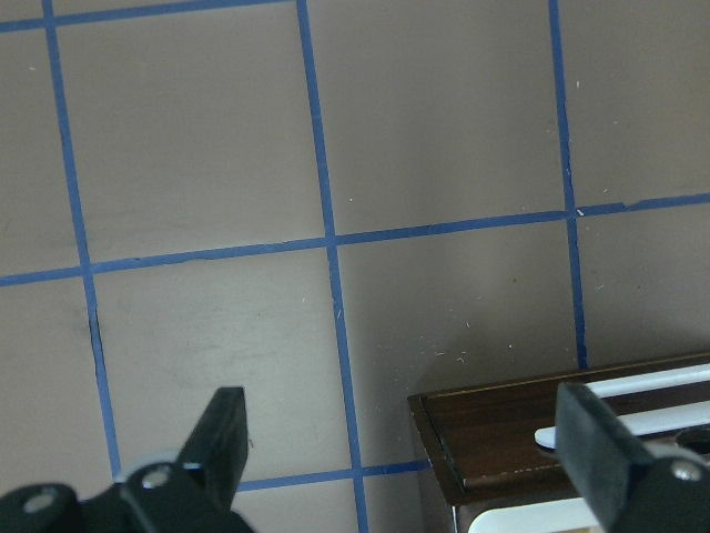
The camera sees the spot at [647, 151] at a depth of 0.512 metres.
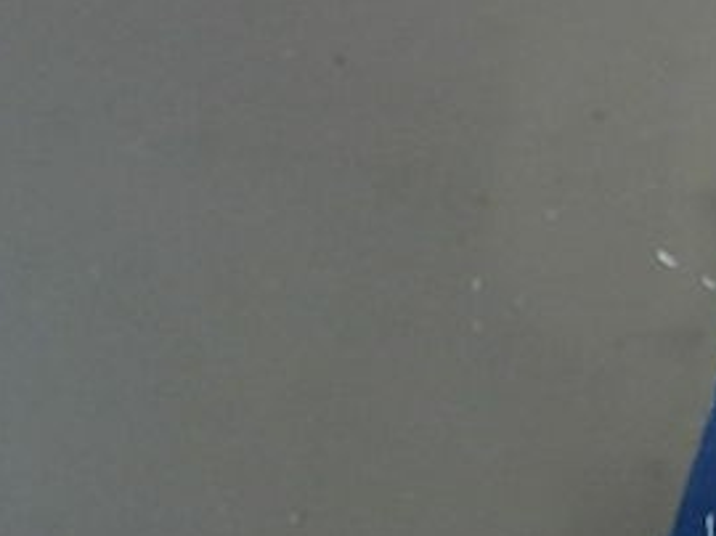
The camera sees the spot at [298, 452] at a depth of 0.175 metres.
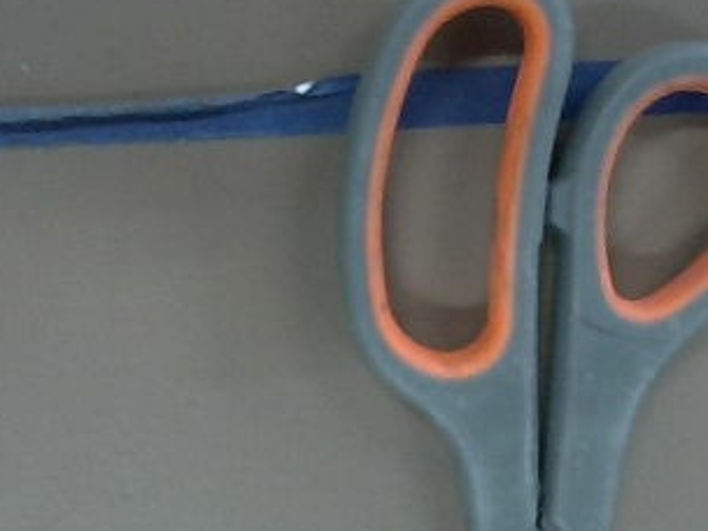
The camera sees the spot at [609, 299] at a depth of 0.185 metres.
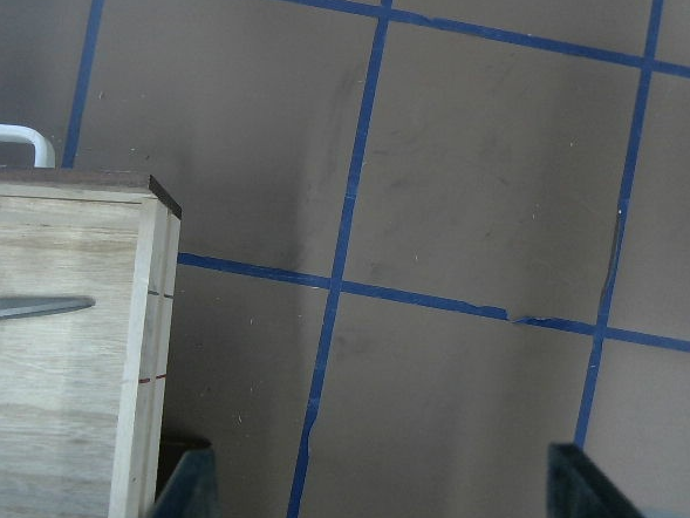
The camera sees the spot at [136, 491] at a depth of 0.311 metres.
